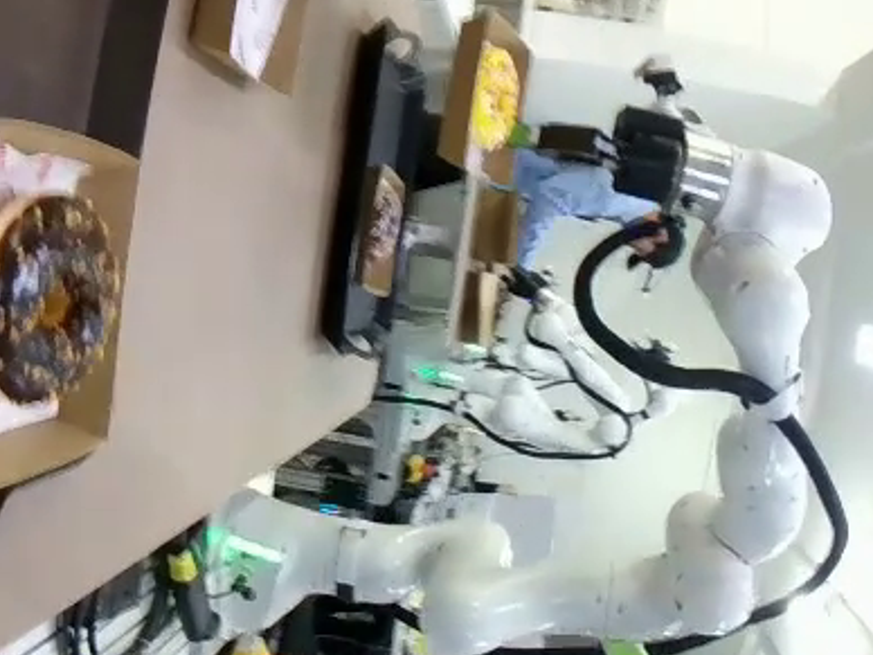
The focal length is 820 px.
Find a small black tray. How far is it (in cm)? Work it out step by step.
Pixel: (388, 88)
Endpoints: (354, 355), (397, 27)
Size in the image = √((397 − 354)² + (355 − 27)²) = 331 px
Physical size ≈ 40.2 cm
Distance from the camera = focal length × physical size ÷ size in the image = 820 × 40.2 ÷ 331 = 99.6 cm
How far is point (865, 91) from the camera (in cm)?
344.4
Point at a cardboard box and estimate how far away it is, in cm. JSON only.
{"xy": [496, 34], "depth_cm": 68.1}
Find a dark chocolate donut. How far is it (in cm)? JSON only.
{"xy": [52, 275], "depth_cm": 32.8}
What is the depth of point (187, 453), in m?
0.604
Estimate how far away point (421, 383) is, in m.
2.685
